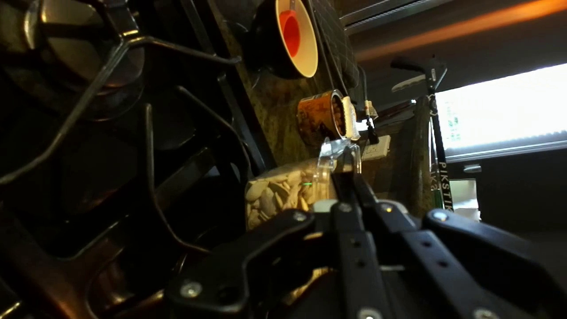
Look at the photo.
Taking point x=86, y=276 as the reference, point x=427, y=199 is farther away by 0.360 metres.
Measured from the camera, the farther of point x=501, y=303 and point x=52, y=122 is point x=52, y=122.
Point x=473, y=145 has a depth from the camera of 2.730 metres.
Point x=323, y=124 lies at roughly 0.504 metres from the camera.
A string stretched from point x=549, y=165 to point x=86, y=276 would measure 3.213 metres.
